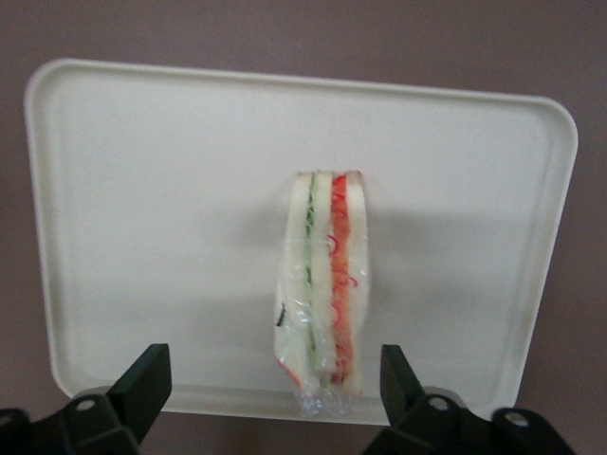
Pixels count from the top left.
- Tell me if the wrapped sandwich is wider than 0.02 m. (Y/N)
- Y
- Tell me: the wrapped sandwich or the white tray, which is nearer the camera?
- the wrapped sandwich
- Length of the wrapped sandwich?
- 0.176 m
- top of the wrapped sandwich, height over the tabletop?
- 0.062 m
